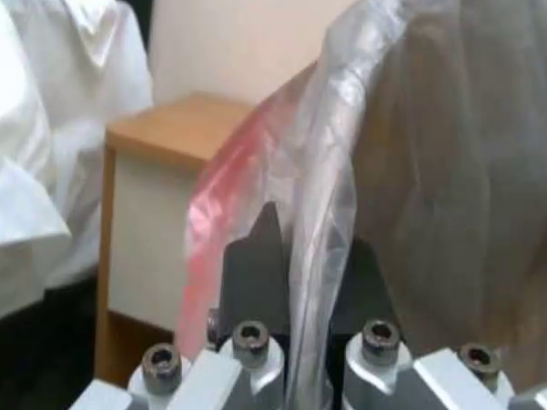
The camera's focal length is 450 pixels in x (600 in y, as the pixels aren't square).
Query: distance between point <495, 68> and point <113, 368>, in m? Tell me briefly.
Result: The Euclidean distance from point <495, 68> to point <113, 368> measures 0.52 m.
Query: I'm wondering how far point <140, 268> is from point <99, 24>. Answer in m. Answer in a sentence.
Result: In the real scene, point <99, 24> and point <140, 268> are separated by 0.24 m, point to point.
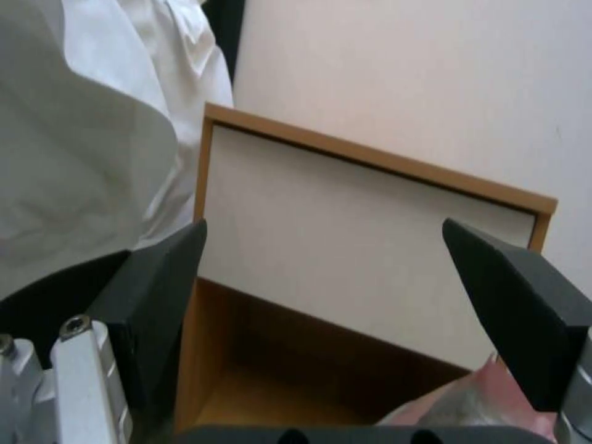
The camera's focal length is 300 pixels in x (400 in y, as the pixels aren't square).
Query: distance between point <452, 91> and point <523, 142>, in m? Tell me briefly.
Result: The Euclidean distance from point <452, 91> to point <523, 142> measures 0.16 m.
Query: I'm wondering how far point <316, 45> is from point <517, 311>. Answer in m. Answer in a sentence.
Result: In the real scene, point <517, 311> and point <316, 45> are separated by 0.63 m, point to point.
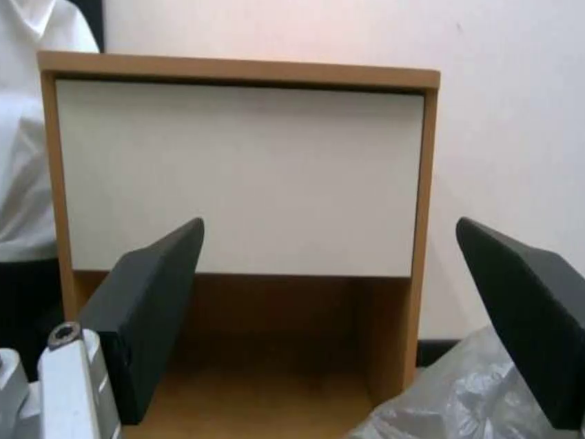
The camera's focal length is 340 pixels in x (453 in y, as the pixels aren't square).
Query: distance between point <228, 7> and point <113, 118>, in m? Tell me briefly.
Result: The Euclidean distance from point <228, 7> to point <113, 118> measures 0.37 m.
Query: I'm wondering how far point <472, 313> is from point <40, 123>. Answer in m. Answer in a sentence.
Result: In the real scene, point <40, 123> and point <472, 313> are separated by 0.80 m, point to point.
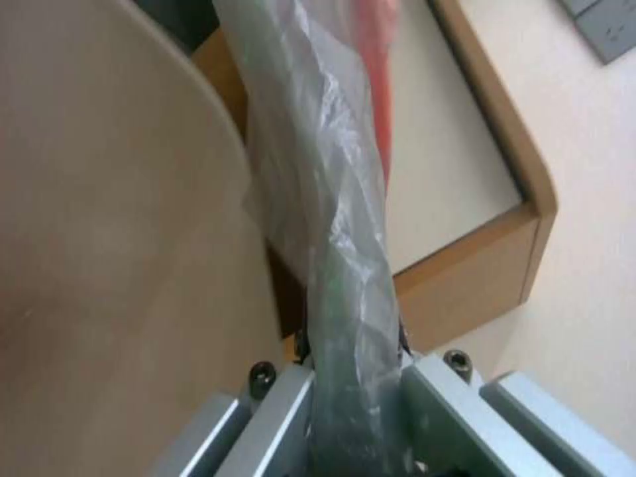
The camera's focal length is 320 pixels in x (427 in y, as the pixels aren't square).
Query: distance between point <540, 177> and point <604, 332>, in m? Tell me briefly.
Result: The Euclidean distance from point <540, 177> to point <604, 332> measures 0.36 m.
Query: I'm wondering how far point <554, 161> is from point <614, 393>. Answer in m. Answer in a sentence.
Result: In the real scene, point <614, 393> and point <554, 161> are separated by 0.27 m, point to point.
